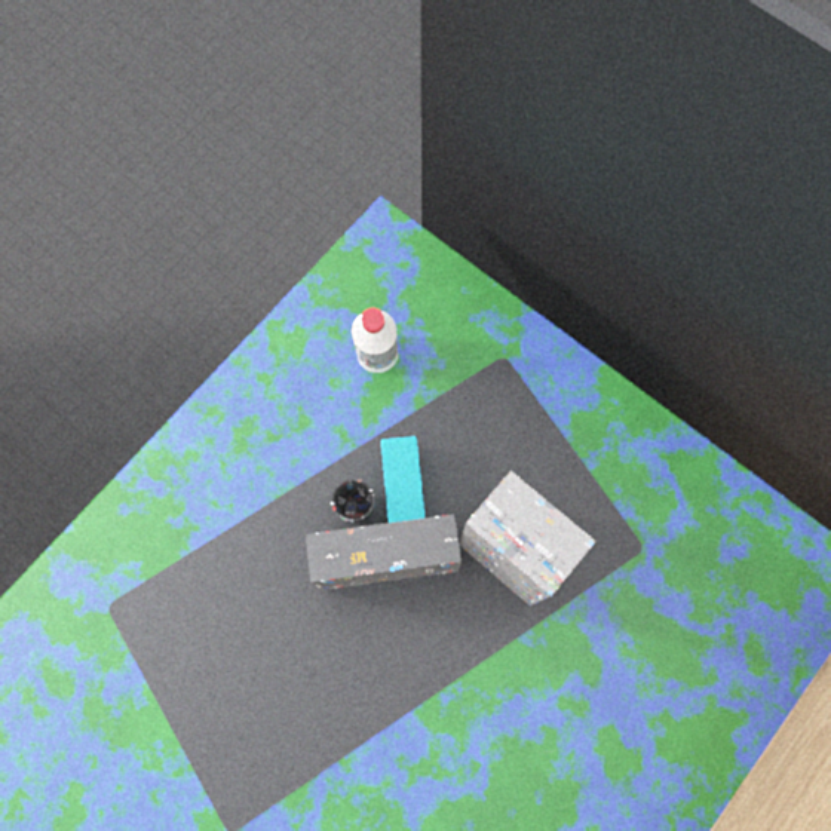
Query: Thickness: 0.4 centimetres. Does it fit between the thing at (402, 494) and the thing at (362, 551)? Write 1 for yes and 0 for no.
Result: 1
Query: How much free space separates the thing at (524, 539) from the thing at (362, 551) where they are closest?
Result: approximately 0.7 centimetres
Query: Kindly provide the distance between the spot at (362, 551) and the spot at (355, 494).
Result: approximately 13.9 centimetres
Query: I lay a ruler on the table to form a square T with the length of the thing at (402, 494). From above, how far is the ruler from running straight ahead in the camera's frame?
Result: approximately 84°
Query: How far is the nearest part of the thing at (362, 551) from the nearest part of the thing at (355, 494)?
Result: approximately 1.5 centimetres
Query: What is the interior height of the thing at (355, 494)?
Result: approximately 6.6 centimetres
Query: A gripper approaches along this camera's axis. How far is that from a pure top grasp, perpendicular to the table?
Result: approximately 16°
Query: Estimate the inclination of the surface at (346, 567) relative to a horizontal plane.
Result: approximately 0°
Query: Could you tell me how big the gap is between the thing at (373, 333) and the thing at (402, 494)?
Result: approximately 11.2 centimetres
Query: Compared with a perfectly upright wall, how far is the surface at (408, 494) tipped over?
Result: approximately 90°
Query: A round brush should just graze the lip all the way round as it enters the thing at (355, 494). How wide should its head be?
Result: approximately 5.0 centimetres
